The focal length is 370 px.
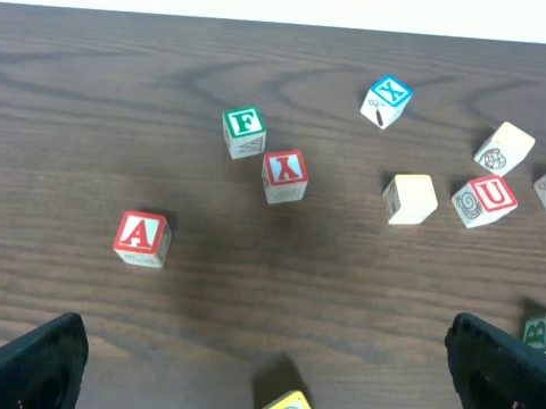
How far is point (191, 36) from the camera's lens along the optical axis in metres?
0.395

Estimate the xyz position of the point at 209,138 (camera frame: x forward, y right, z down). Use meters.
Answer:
(0.335, -0.057, -0.060)

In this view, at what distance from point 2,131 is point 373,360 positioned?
362 millimetres

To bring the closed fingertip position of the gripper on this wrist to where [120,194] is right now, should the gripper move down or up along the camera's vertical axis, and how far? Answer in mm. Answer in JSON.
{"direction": "up", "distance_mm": 42}

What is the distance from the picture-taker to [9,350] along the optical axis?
0.072 meters

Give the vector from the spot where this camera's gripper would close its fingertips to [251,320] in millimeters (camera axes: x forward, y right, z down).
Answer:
(169, -12, 50)

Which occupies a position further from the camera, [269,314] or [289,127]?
[289,127]

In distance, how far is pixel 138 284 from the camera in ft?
0.882

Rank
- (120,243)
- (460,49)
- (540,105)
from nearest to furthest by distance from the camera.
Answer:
1. (120,243)
2. (540,105)
3. (460,49)

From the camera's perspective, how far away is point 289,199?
30.8cm

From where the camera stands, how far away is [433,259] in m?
0.299

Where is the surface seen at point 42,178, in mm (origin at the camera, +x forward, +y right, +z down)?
(302, -192, -21)

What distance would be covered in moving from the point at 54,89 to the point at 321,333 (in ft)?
1.076

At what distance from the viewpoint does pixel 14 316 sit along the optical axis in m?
0.251

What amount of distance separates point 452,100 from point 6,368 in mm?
415

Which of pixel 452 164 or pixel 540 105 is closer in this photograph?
pixel 452 164

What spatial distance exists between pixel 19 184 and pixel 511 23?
0.526 m

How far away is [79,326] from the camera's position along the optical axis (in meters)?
0.094

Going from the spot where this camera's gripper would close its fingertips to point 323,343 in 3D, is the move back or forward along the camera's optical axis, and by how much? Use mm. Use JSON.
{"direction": "forward", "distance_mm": 166}

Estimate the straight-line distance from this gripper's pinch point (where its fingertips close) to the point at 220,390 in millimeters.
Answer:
175

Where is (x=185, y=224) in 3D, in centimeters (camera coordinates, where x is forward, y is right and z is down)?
(29.4, -7.0, 1.6)

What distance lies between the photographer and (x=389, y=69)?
1.299 ft

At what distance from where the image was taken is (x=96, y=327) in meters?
0.253

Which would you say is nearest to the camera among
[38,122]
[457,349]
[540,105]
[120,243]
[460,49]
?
[457,349]

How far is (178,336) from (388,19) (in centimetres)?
39.3

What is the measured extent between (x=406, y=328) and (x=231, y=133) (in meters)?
0.202

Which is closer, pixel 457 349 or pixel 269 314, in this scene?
pixel 457 349
